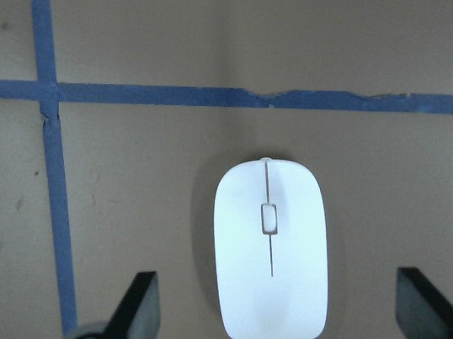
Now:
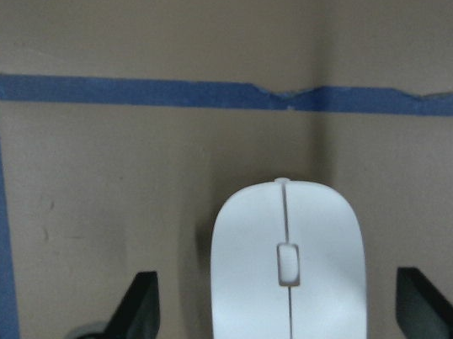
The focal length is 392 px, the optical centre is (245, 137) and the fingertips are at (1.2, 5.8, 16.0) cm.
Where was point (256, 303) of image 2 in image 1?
[246, 246]
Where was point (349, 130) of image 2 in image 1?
[315, 122]
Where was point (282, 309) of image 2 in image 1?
[265, 251]
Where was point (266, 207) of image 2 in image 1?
[253, 178]
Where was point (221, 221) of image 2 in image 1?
[220, 189]
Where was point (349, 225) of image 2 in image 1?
[314, 191]
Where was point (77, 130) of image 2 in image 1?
[116, 123]
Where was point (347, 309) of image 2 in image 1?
[312, 251]
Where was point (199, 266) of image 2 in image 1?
[205, 222]
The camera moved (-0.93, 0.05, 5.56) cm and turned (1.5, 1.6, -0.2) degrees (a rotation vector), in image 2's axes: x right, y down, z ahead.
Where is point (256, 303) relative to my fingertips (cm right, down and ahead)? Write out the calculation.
Match in image 1: (246, 246)
Lens distortion: small
With the camera's turn undone = (246, 246) rotated by (-1.5, -1.6, 0.2) degrees = (235, 257)
Parallax in y = 257 - 303 = -46 px
Pixels from centre = 257 - 137 = 120 px
Depth = (focal length * move down - pixels from centre * move ahead) / parallax = (392 * 0.05 - 120 * 5.56) / (-46) = (19.6 - 667.2) / (-46) = -647.6 / (-46) = 14.1 cm
Right of the camera = (x - centre x) * depth / focal length = (256 - 245) * 14.1 / 392 = 0.4 cm
Down from the camera = (y - centre y) * depth / focal length = (303 - 137) * 14.1 / 392 = 6.0 cm
From the fingertips = (right, down, depth) - fingertips = (0.4, 6.0, 14.1) - (1.2, 5.8, 16.0) = (-0.8, 0.2, -1.9) cm
Between the fingers? yes
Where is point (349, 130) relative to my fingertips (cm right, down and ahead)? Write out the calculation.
Match in image 1: (315, 122)
Lens distortion: small
With the camera's turn undone = (315, 122) rotated by (-1.5, -1.6, 0.2) degrees = (304, 133)
Parallax in x = 304 - 349 = -45 px
Pixels from centre = 304 - 245 = 59 px
Depth = (focal length * move right - pixels from centre * move ahead) / parallax = (392 * (-0.93) - 59 * 5.56) / (-45) = (-364.56 - 328.04) / (-45) = -692.6 / (-45) = 15.4 cm
Right of the camera = (x - centre x) * depth / focal length = (349 - 245) * 15.4 / 392 = 4.1 cm
Down from the camera = (y - centre y) * depth / focal length = (130 - 137) * 15.4 / 392 = -0.3 cm
From the fingertips = (right, down, depth) - fingertips = (4.1, -0.3, 15.4) - (1.2, 5.8, 16.0) = (2.9, -6.1, -0.6) cm
Between the fingers? no
